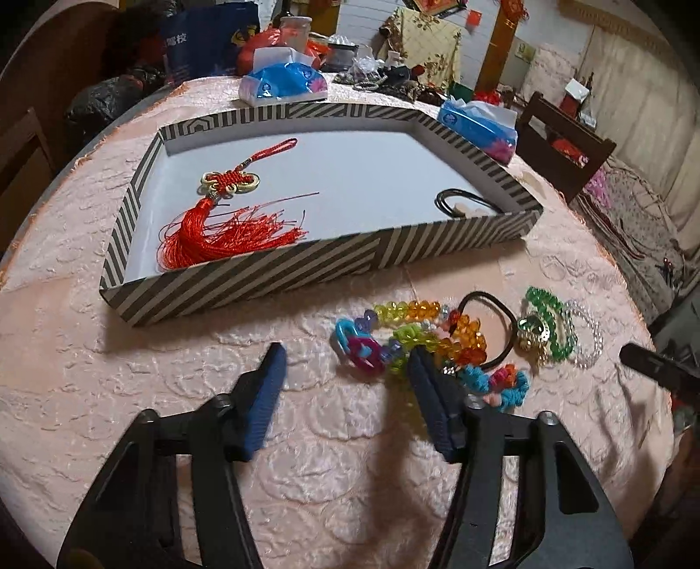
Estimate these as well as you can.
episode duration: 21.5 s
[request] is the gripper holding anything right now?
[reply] No, the jaws are open and nothing is gripped between them.
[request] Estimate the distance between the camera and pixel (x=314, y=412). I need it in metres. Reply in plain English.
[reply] Pixel (x=314, y=412) is at a depth of 0.116 metres.
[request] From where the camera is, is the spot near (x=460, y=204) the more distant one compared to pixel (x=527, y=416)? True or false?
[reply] true
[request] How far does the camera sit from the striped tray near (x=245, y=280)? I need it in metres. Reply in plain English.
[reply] From the viewpoint of this photo, the striped tray near (x=245, y=280) is 0.131 metres away.
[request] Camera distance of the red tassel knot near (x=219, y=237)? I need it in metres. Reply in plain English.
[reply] The estimated depth of the red tassel knot near (x=219, y=237) from the camera is 0.166 metres.
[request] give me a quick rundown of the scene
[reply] A shallow striped box sits on a table with a pale, textured cloth, with a red tassel and a black cord loop inside it. A pile of colorful beaded jewelry lies on the cloth in front of the box. Tissue packs, bags and other household clutter are behind it, with a wooden chair off to the right.
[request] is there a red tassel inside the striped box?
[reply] Yes, a red tassel is lying in the left part of the box.
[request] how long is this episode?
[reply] 21.5 s
